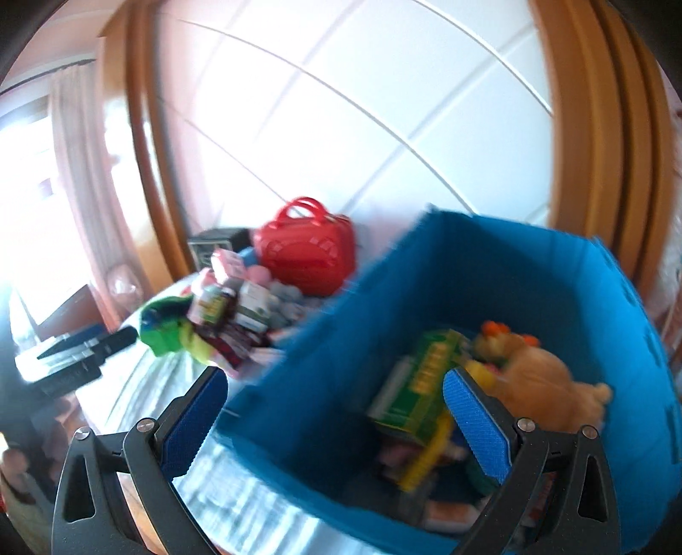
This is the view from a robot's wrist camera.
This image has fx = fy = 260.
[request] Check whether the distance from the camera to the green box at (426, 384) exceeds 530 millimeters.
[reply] No.
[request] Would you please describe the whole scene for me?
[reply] A big blue bin holding a soft toy, a green and yellow box and other items stands in front of a pale panel with curved wooden trim. To its left are a pile of assorted small items and a shiny red case with a handle. Two gripper fingers with blue pads reach in from the bottom of the view.
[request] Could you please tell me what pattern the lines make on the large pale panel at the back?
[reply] Crossing diagonal lines
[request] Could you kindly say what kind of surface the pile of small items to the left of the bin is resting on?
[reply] The pile is resting on a light-colored, striped fabric cover.
